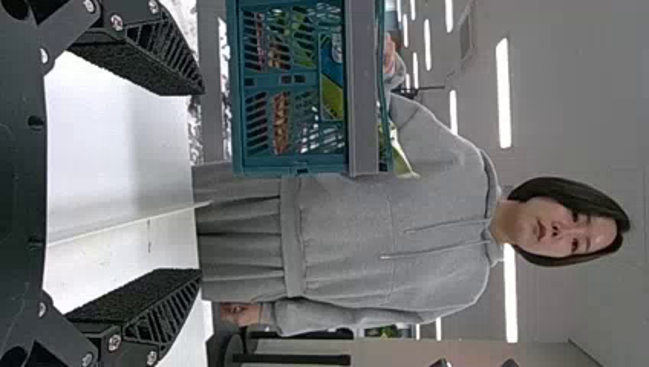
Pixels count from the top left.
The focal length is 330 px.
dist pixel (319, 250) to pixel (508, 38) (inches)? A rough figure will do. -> roughly 161 inches
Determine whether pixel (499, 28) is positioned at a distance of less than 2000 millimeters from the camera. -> no
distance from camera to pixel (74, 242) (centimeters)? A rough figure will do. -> Close to 39 centimeters.
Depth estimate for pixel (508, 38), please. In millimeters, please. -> It's 3748 millimeters away.
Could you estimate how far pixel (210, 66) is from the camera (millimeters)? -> Looks like 2334 millimeters.
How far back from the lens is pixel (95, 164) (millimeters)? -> The camera is 432 millimeters from pixel (95, 164).
